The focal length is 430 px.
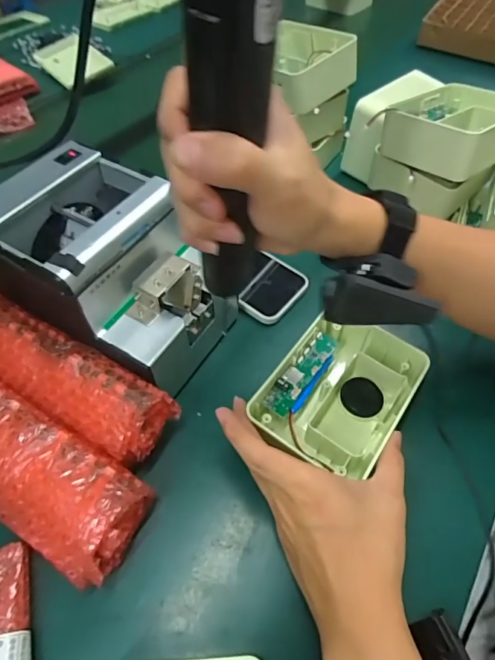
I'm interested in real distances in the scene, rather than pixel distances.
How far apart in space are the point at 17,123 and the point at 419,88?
0.623 metres

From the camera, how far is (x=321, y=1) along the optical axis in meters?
0.990

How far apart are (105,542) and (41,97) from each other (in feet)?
2.483

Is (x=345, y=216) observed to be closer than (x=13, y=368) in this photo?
Yes

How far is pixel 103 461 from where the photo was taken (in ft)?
1.044

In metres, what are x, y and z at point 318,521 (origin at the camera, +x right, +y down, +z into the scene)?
(0.046, 0.121, 0.276)

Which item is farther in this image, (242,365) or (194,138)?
(242,365)

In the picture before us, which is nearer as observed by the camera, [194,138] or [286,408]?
[194,138]

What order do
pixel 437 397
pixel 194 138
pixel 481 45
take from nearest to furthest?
pixel 194 138, pixel 437 397, pixel 481 45

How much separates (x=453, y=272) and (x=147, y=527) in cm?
29.4

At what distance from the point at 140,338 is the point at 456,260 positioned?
0.239m

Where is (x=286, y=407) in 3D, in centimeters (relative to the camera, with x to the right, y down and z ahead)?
(3.4, 6.5, 36.7)

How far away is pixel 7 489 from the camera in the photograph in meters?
0.311

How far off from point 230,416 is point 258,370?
0.128 m

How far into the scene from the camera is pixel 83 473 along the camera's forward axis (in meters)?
0.307

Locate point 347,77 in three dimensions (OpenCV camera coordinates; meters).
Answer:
(0.121, -0.307, 0.497)

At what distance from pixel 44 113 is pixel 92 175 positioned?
46.3cm

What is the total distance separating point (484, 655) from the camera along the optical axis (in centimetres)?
35.5

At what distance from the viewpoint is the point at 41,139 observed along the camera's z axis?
71.7 cm

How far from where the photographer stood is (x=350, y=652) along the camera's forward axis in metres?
0.257

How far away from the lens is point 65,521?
0.959ft

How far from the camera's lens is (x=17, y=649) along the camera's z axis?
0.933ft

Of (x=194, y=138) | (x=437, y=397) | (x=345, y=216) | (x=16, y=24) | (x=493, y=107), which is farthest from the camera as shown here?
(x=16, y=24)
